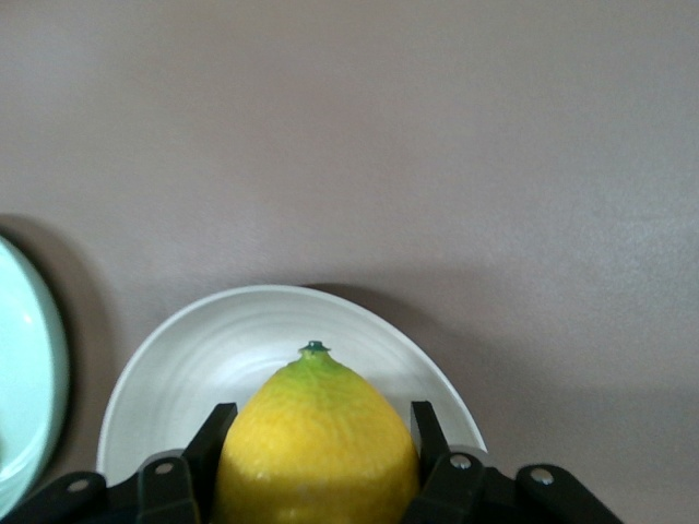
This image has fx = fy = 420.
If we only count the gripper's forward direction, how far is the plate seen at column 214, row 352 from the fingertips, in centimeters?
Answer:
Something like 5.6 centimeters.
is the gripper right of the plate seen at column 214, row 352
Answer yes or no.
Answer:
yes
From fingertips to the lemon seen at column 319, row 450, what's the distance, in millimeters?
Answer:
That's about 66 millimeters.
